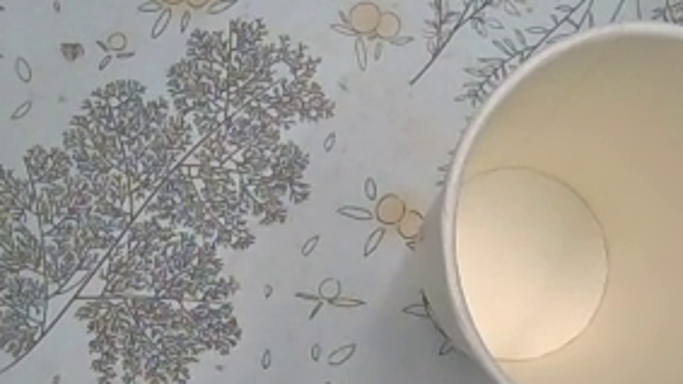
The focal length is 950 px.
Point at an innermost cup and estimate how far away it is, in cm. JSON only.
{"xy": [529, 237], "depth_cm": 30.3}
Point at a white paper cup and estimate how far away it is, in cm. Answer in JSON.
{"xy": [631, 245], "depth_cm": 29.3}
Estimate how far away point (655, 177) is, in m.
0.253
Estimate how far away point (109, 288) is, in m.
0.292
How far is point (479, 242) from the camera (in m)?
0.301
